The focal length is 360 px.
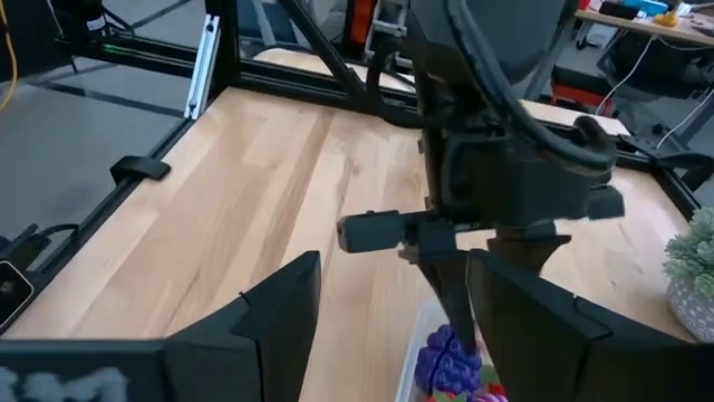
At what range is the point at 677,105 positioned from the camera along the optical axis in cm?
257.5

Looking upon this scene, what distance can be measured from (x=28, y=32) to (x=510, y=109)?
8.592 feet

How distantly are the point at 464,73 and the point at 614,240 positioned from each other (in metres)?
0.411

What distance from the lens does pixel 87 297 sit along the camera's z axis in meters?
0.302

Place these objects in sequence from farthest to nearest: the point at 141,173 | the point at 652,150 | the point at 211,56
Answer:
1. the point at 652,150
2. the point at 211,56
3. the point at 141,173

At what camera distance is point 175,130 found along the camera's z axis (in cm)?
48.3

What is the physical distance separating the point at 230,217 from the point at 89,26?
1.449 ft

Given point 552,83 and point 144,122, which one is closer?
point 144,122

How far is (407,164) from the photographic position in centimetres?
50.9

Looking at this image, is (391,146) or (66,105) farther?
(66,105)

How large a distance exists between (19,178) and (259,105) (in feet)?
4.859

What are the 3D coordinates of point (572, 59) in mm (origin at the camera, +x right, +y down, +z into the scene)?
(1863, -1240, 3113)

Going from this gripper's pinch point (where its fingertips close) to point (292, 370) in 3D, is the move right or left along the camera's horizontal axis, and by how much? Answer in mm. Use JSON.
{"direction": "left", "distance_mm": 25}

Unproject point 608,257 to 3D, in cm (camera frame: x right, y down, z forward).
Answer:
(30.4, 6.7, 43.6)

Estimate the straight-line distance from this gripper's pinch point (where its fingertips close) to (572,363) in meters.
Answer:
0.056

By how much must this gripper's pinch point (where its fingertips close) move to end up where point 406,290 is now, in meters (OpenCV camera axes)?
(0.037, 0.068, 0.247)

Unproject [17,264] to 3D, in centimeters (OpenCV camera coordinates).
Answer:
(-26.3, 4.7, 27.6)

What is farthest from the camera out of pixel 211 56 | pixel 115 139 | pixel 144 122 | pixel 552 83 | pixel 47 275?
pixel 552 83

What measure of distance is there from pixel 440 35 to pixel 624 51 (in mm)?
2911

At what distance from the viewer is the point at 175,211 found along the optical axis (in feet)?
1.259

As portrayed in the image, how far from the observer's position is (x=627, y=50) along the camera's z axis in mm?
2298

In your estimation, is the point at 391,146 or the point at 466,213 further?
the point at 391,146

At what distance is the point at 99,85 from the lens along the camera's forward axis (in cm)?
199.6

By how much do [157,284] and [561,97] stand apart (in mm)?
2651

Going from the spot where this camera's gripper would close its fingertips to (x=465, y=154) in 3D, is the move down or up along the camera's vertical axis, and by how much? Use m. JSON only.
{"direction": "up", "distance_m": 0.046}

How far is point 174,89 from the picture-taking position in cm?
56.1

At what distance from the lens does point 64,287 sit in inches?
12.00
